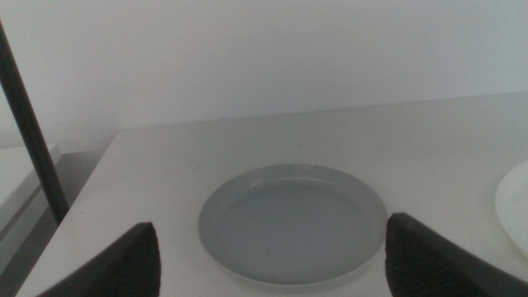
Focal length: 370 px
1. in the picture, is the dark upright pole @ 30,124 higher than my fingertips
yes
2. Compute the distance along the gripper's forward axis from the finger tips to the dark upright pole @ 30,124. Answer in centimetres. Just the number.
27.9
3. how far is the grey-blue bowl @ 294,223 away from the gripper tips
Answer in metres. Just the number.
0.272
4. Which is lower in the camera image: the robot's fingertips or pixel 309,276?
pixel 309,276
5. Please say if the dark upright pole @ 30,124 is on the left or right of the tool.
left
